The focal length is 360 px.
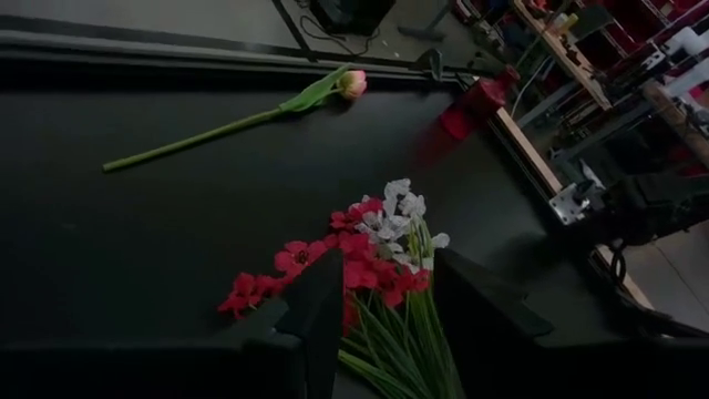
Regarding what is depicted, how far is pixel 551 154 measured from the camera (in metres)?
3.230

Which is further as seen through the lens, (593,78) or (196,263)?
(593,78)

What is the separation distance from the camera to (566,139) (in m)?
3.643

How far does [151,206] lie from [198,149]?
7.1cm

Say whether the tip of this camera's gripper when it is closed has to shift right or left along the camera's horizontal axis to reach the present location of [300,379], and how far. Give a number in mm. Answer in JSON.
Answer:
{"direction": "left", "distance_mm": 19}

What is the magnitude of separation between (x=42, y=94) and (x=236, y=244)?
0.178 metres

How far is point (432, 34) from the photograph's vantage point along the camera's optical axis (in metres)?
3.330

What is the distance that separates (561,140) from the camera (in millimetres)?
3578

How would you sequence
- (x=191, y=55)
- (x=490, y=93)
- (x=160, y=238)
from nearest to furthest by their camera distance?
(x=160, y=238)
(x=191, y=55)
(x=490, y=93)

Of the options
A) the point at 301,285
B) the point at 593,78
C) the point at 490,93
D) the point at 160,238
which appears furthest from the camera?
the point at 593,78

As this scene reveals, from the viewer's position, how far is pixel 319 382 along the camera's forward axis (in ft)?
0.236

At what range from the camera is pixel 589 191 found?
0.688m

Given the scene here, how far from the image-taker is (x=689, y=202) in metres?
0.520

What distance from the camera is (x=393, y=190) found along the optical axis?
0.340 metres

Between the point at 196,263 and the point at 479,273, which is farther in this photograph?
the point at 196,263

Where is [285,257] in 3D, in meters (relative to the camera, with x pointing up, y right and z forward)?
(-0.039, -0.051, 0.257)

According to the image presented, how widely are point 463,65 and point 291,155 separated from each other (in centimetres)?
338.9

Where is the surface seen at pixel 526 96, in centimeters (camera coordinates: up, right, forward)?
(99.7, 159.9, 335.4)

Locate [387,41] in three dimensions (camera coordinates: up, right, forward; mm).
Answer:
(1243, 234, 2753)

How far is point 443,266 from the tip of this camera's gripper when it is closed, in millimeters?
22

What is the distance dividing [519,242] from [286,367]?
55.0 centimetres

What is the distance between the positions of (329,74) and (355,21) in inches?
87.99

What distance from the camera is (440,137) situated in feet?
1.861

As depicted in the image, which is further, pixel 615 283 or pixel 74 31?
pixel 74 31

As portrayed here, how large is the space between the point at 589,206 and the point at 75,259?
0.759 m

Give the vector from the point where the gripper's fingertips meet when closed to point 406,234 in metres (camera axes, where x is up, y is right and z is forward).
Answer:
(-0.011, 0.037, 0.238)

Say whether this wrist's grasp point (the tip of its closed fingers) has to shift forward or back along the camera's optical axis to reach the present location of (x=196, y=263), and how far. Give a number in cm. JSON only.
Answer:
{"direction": "forward", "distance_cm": 15.2}
